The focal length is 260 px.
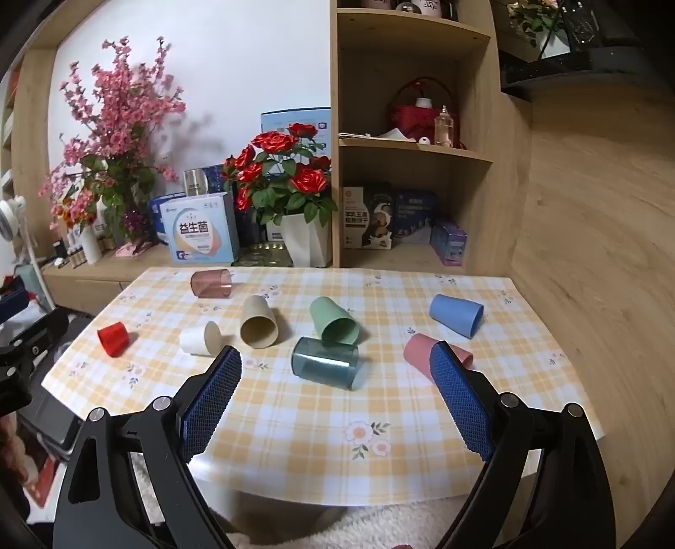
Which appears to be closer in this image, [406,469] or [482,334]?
[406,469]

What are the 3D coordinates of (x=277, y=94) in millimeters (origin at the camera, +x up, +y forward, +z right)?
(720, 806, -218)

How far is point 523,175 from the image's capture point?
542 millimetres

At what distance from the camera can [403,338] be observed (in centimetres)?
49.6

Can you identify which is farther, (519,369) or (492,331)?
(492,331)

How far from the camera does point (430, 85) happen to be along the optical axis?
67.2 cm

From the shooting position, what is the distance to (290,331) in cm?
51.8

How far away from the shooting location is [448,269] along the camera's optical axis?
79.7cm

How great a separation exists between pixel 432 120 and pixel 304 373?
790 millimetres

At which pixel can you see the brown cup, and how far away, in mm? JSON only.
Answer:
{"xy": [211, 284], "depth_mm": 592}

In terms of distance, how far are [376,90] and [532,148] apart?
1.869ft

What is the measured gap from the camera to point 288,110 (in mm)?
778

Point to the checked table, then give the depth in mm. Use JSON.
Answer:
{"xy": [295, 456], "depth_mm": 288}

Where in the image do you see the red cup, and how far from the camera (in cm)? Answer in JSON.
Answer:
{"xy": [112, 339], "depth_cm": 40.3}

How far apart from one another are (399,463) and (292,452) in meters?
0.14

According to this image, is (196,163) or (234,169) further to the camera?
(196,163)

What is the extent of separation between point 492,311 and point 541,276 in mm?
176

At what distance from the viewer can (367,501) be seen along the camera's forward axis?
229 millimetres

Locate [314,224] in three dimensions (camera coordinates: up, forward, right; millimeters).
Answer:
(152, 695, -53)

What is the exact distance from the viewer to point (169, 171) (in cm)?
86.6
